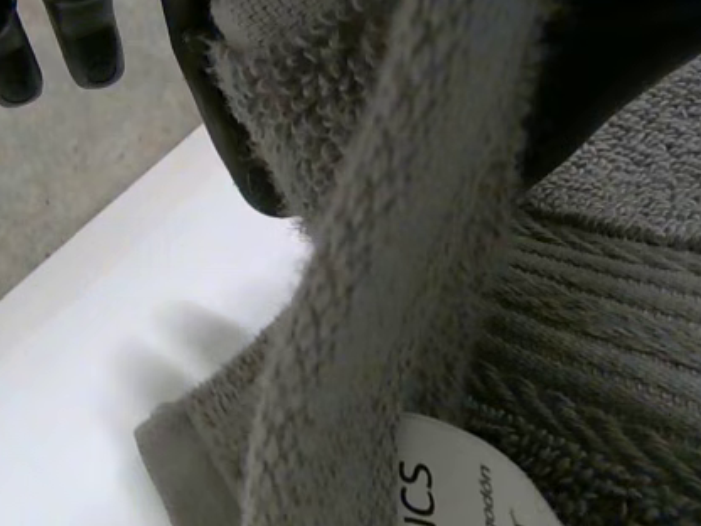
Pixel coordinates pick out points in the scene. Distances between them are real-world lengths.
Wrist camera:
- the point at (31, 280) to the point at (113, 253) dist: 104 mm
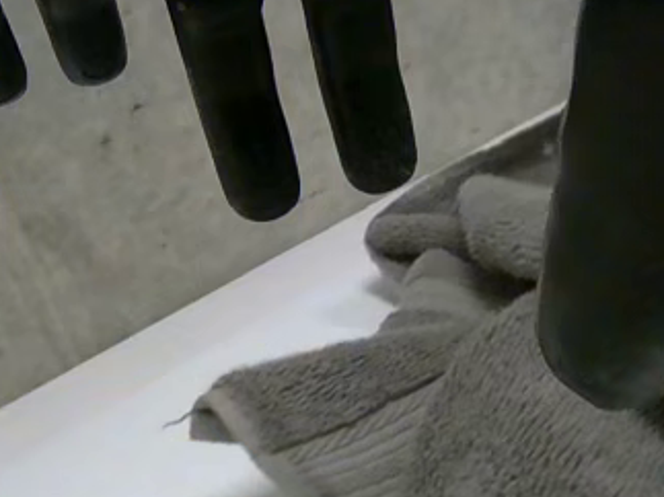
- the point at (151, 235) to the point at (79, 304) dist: 84 mm
